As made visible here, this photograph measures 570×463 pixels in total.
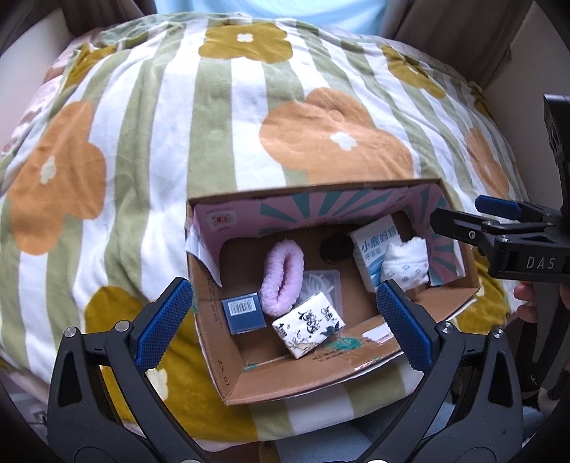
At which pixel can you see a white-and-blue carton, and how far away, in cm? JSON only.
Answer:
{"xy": [372, 249], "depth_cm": 25.6}

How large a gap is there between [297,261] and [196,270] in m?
0.108

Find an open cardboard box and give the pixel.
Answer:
(228, 370)

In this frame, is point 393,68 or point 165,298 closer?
point 165,298

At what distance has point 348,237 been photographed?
268 mm

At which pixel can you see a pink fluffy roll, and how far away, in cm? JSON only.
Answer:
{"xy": [281, 280], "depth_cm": 22.2}

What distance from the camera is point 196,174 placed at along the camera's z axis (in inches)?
11.64

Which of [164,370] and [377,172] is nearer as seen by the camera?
[164,370]

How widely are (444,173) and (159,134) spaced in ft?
1.865

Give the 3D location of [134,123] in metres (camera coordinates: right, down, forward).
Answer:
(-0.273, -0.176, 0.293)

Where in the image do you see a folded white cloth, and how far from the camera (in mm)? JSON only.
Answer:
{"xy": [406, 262], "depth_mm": 225}

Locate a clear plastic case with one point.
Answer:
[322, 283]

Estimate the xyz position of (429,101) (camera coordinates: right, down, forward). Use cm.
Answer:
(46.1, -38.5, 50.7)

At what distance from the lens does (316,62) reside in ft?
1.460

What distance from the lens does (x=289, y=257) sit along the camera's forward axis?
0.232m

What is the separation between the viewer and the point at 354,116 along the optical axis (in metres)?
0.401

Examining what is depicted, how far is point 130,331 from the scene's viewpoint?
2.42 inches

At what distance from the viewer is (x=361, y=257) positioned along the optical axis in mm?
255

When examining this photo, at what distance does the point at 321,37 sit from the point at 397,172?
55.4 cm

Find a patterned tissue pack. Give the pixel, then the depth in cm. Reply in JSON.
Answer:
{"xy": [308, 328], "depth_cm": 19.8}

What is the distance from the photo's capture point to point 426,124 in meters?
0.451

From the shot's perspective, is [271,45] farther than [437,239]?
Yes

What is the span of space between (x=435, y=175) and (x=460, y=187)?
0.090 meters
